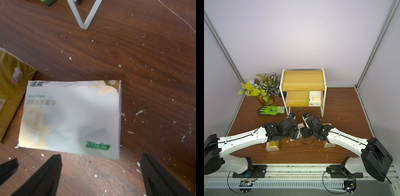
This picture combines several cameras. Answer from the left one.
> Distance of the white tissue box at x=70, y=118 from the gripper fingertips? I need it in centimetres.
6.3
